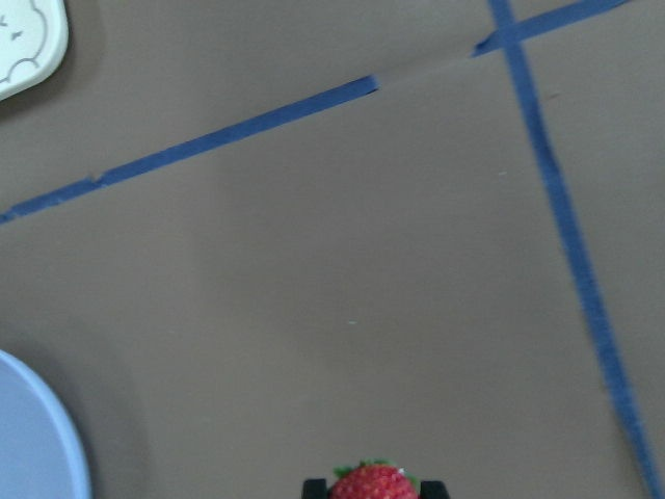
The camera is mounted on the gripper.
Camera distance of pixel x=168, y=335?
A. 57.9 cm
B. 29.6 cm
B
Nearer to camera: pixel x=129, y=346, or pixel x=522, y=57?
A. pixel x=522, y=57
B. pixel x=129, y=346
A
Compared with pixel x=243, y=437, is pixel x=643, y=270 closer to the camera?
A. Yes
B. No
A
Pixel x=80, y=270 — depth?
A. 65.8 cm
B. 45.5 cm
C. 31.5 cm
C
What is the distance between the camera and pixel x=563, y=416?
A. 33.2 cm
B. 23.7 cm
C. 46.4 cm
B
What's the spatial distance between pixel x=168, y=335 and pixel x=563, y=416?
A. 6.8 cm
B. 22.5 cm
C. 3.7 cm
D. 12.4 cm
B
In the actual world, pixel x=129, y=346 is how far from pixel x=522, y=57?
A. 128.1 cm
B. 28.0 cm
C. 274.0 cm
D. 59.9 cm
B
